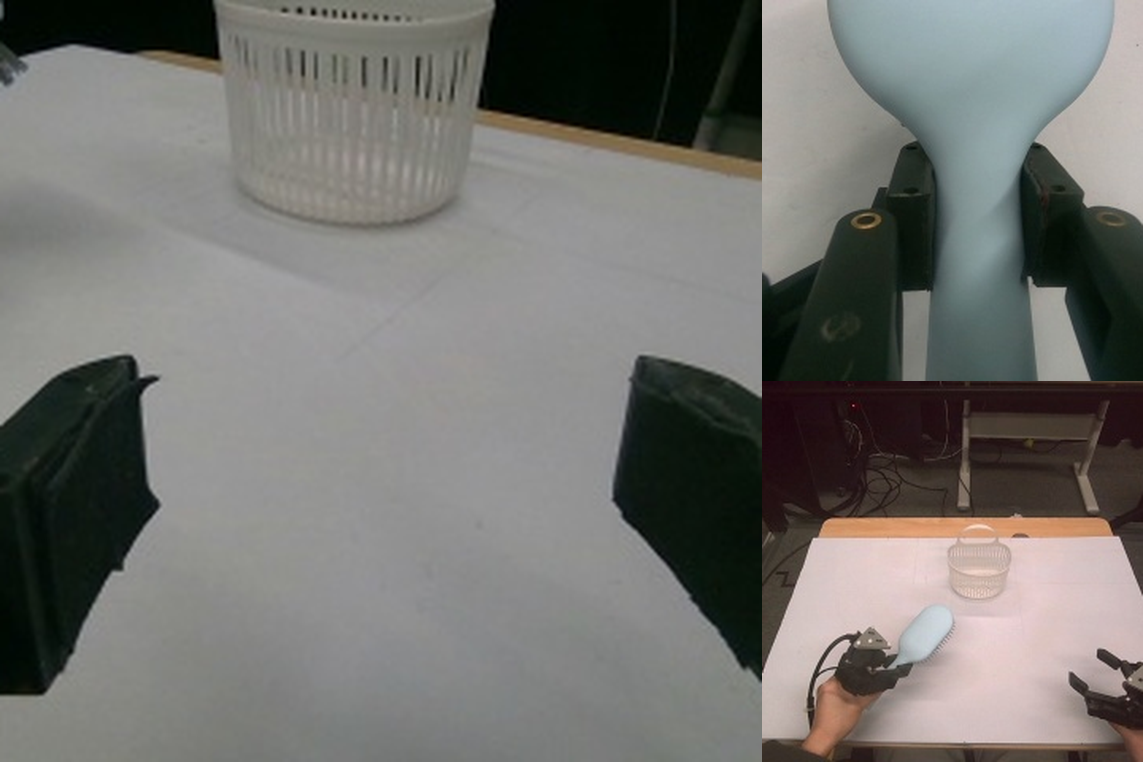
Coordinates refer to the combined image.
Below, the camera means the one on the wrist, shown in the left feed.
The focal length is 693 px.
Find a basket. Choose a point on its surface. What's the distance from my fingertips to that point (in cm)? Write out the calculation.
Where the fingertips would meet: at (380, 420), depth: about 11.2 cm
Basket: at (353, 103), depth: about 29.8 cm
Ahead = object depth - fingertip depth = 29.8 - 11.2 = 18.6 cm
Right of the fingertips: about 0.3 cm
Down from the fingertips: about -12.6 cm
Distance = sqrt(ahead^2 + right^2 + down^2) = sqrt(18.6^2 + 0.3^2 + (-12.6)^2) = 22.5 cm
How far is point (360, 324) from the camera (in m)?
0.270
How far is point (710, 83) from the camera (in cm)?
141.1
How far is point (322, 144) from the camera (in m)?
0.313
